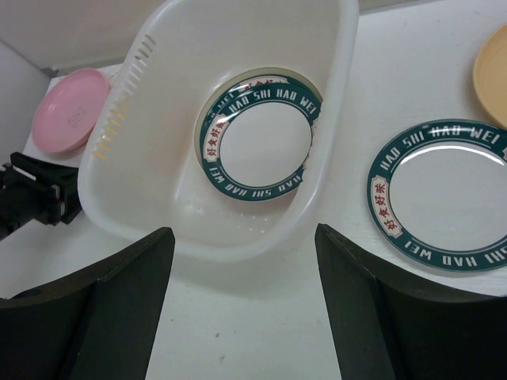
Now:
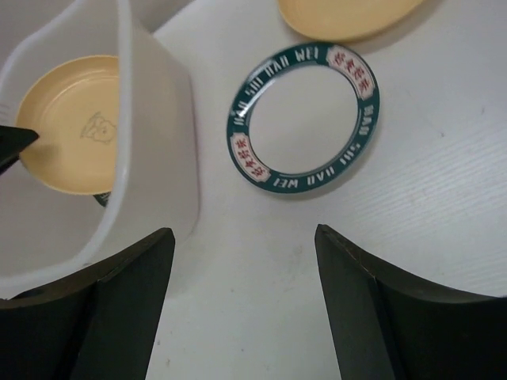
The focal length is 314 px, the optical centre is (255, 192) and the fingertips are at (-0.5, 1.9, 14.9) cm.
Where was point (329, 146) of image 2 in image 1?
[477, 233]
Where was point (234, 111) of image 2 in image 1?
[385, 154]
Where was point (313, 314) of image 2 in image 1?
out of view
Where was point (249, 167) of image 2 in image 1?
[383, 216]
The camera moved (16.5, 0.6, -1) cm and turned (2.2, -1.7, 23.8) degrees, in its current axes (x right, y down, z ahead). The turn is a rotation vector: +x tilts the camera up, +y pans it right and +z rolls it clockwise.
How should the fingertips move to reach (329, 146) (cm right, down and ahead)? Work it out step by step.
Match in image 1: (477, 233)
Lens distortion: small
Corrected for the turn = (477, 233) rotated by (-2.2, 1.7, -23.8) degrees = (491, 149)
Parallax in x = 491 - 329 = 162 px
Pixels from centre = 491 - 255 = 236 px
Depth = (focal length * move right - pixels from centre * move ahead) / parallax = (314 * 16.5 - 236 * (-1)) / 162 = (5181 - (-236)) / 162 = 5417 / 162 = 33.4 cm
Right of the camera = (x - centre x) * depth / focal length = (329 - 255) * 33.4 / 314 = 7.9 cm
Down from the camera = (y - centre y) * depth / focal length = (146 - 192) * 33.4 / 314 = -4.9 cm
From the fingertips = (right, down, depth) - fingertips = (7.9, -4.9, 33.4) - (-0.5, 1.9, 14.9) = (8.4, -6.8, 18.5) cm
Would closing now pinch that exact spot? no
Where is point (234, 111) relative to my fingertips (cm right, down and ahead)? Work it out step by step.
Match in image 1: (385, 154)
Lens distortion: small
Corrected for the turn = (385, 154) rotated by (-2.2, 1.7, -23.8) degrees = (371, 114)
Parallax in x = 371 - 234 = 137 px
Pixels from centre = 371 - 255 = 116 px
Depth = (focal length * move right - pixels from centre * move ahead) / parallax = (314 * 16.5 - 116 * (-1)) / 137 = (5181 - (-116)) / 137 = 5297 / 137 = 38.7 cm
Right of the camera = (x - centre x) * depth / focal length = (234 - 255) * 38.7 / 314 = -2.6 cm
Down from the camera = (y - centre y) * depth / focal length = (111 - 192) * 38.7 / 314 = -10.0 cm
From the fingertips = (right, down, depth) - fingertips = (-2.6, -10.0, 38.7) - (-0.5, 1.9, 14.9) = (-2.1, -11.9, 23.8) cm
Would closing now pinch that exact spot? no
